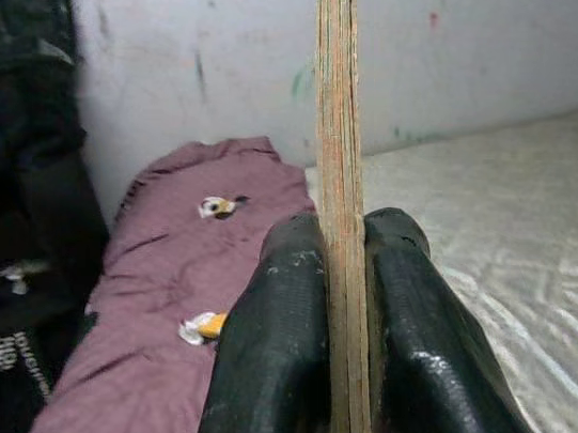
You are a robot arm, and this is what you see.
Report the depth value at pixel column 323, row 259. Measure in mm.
77 millimeters
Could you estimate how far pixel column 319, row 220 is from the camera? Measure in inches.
3.5 inches
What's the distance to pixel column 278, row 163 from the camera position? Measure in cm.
123.2 centimeters
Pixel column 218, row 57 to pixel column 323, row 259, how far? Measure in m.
1.280 meters
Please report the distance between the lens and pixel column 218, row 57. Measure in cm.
125.1 centimeters
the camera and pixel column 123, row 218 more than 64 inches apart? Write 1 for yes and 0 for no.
0
